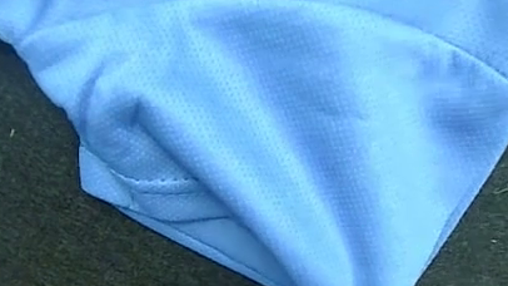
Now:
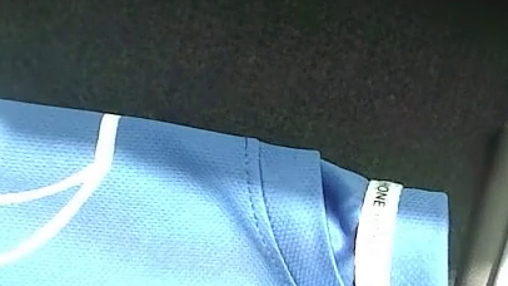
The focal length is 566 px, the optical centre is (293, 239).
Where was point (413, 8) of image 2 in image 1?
out of view
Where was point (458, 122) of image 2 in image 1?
out of view
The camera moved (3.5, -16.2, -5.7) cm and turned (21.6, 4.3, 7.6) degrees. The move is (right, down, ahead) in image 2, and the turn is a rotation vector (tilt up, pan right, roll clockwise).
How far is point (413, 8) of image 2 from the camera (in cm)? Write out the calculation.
Same point in image 1: out of view, so can't triangulate
Estimated depth ≈ 20.6 cm
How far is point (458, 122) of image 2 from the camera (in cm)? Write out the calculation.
Same point in image 1: out of view, so can't triangulate
Estimated depth ≈ 21.0 cm
